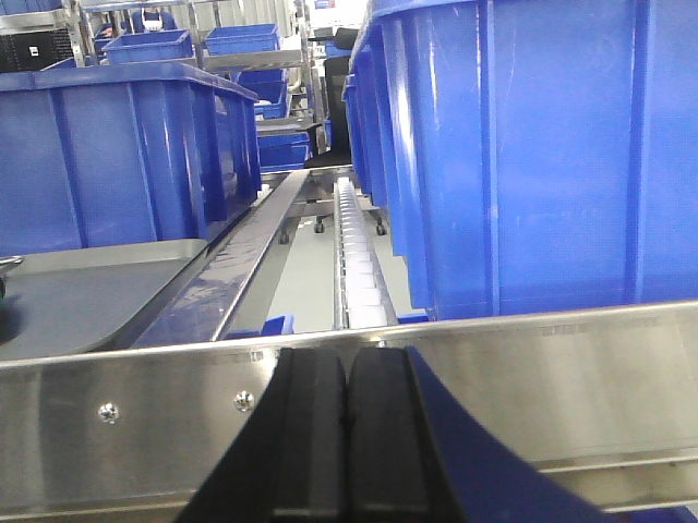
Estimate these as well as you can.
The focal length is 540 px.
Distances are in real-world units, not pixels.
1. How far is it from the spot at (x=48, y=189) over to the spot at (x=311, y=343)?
Roughly 0.350 metres.
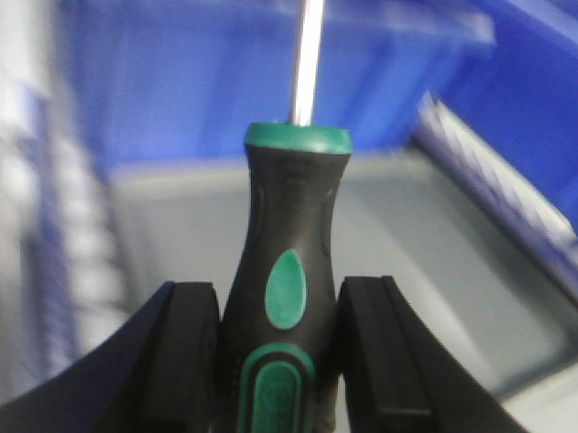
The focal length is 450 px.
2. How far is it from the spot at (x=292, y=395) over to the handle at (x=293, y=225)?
Roughly 0.036 metres.
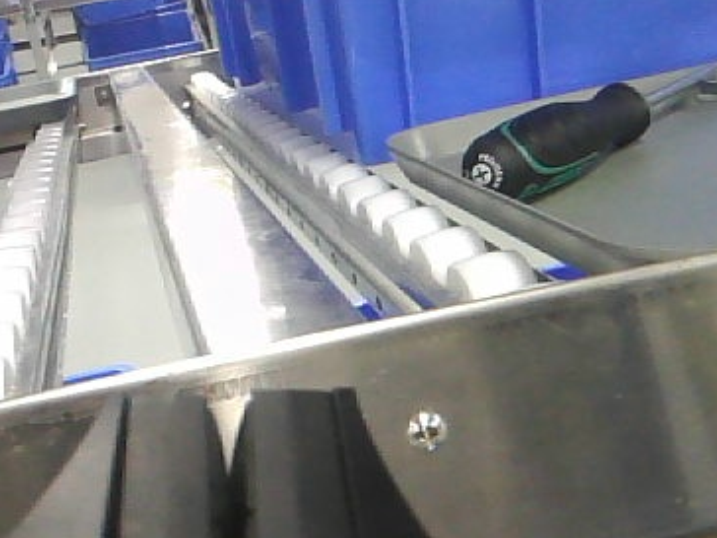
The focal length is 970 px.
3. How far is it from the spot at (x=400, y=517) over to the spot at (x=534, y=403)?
Roughly 0.127 metres.
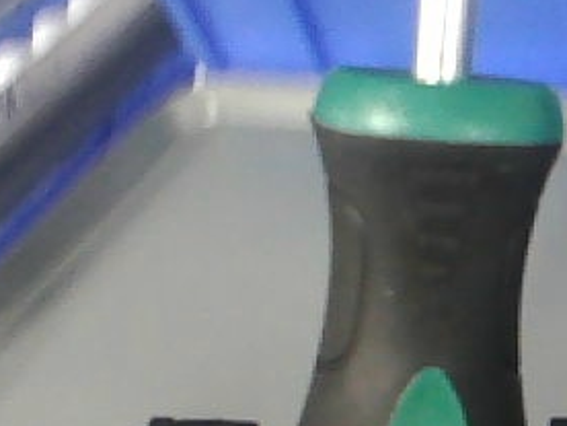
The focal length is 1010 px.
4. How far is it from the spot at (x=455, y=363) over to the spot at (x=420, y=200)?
Roughly 0.017 metres.
